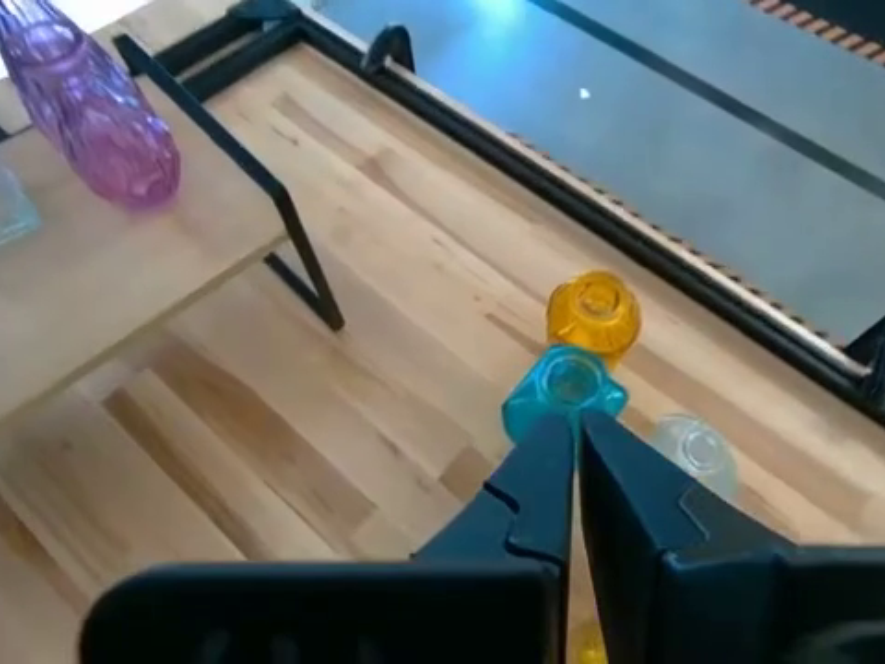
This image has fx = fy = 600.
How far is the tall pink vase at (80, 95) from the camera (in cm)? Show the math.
Actual size ≈ 6.1 cm
Endpoints: (41, 129), (118, 64)
Size in the image = √((118 - 41)² + (129 - 64)²) = 101 px
Distance from the camera = focal length · actual size / size in the image = 600 · 6.1 / 101 = 36.2 cm
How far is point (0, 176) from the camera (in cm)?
35.9
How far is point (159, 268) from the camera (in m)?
0.373
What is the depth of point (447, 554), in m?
0.058
